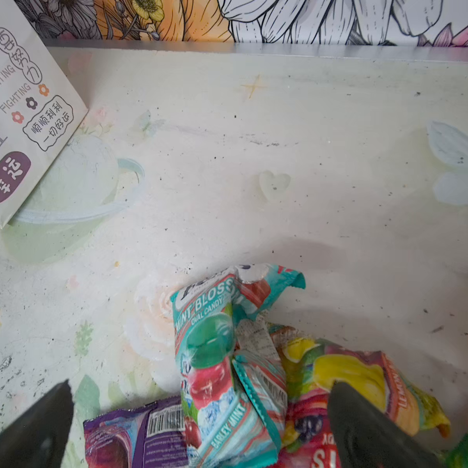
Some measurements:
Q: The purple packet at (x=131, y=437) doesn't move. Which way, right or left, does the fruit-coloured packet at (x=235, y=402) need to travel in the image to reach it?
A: left
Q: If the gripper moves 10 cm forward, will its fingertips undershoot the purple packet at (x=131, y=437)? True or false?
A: false
